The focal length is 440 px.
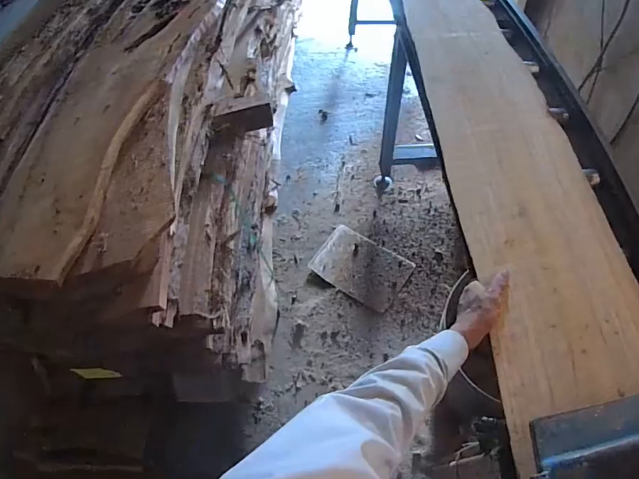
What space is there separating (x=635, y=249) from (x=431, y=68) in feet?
2.05

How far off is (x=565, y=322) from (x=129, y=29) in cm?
123.3

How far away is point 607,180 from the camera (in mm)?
804

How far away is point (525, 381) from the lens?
0.58 meters

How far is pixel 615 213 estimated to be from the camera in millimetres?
742

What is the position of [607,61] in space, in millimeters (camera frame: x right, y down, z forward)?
(1106, -786, 1382)

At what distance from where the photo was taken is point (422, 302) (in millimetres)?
1708

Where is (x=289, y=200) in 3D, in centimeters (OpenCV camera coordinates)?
(-14.2, -18.2, 203.7)

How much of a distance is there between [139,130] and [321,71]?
6.959 ft

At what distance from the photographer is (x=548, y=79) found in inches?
40.26

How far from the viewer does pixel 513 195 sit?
77.4 centimetres

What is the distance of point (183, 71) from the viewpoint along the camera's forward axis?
35.57 inches

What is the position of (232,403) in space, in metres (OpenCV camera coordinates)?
(-0.344, 0.598, 1.534)

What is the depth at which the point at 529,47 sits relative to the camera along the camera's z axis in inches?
44.36

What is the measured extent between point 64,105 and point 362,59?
88.81 inches

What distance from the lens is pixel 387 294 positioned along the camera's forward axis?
1.71 meters
